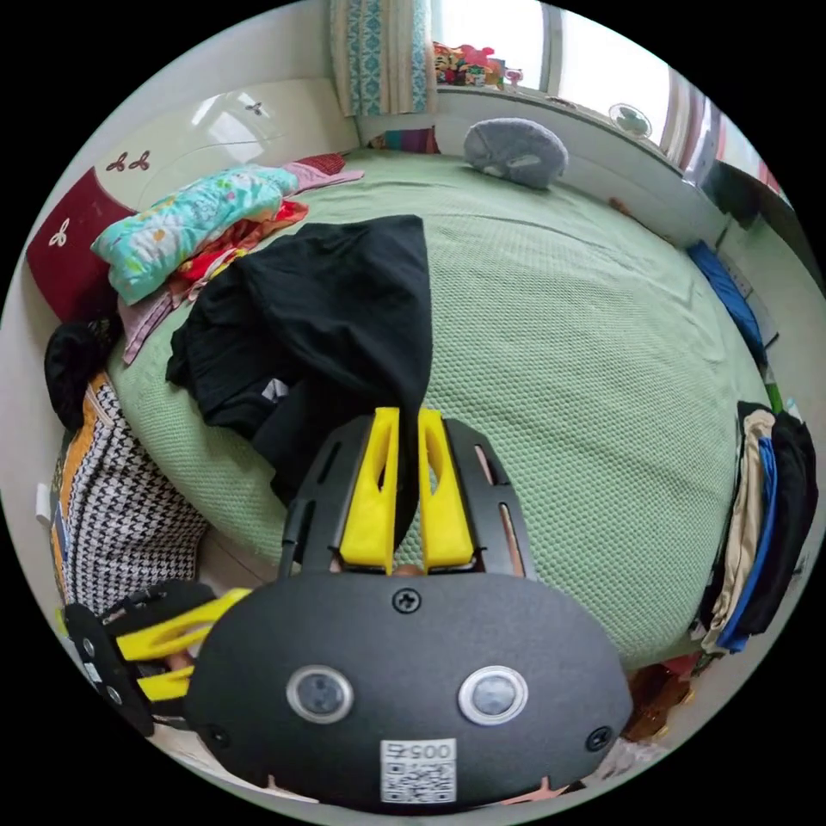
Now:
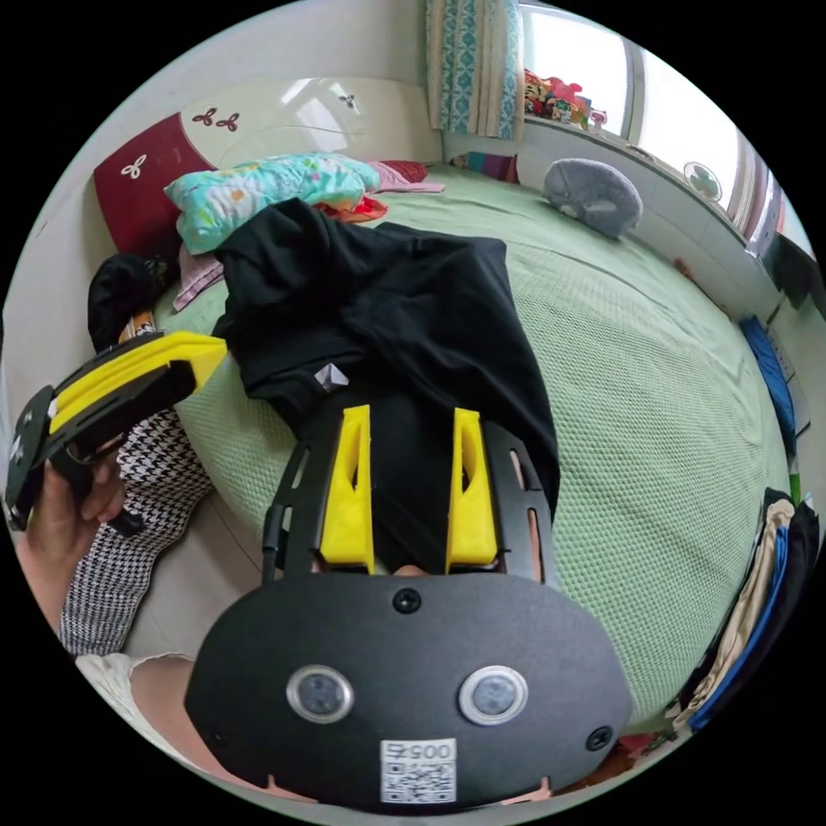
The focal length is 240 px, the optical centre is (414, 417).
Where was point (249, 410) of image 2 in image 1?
[215, 440]
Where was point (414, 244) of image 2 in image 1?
[331, 243]
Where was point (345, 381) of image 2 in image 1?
[287, 392]
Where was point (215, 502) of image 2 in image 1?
[214, 536]
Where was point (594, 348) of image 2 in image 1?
[525, 302]
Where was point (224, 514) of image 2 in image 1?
[223, 543]
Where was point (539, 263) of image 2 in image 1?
[462, 231]
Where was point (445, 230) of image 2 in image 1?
[366, 217]
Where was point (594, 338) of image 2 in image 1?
[526, 292]
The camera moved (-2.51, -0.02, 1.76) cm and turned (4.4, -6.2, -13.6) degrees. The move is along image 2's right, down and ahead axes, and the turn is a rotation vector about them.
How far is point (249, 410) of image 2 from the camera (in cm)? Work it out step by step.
Match in image 1: (215, 440)
Lens distortion: too large to triangulate
Depth ≈ 23.2 cm
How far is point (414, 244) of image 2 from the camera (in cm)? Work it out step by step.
Match in image 1: (331, 243)
Lens distortion: too large to triangulate
Depth ≈ 26.1 cm
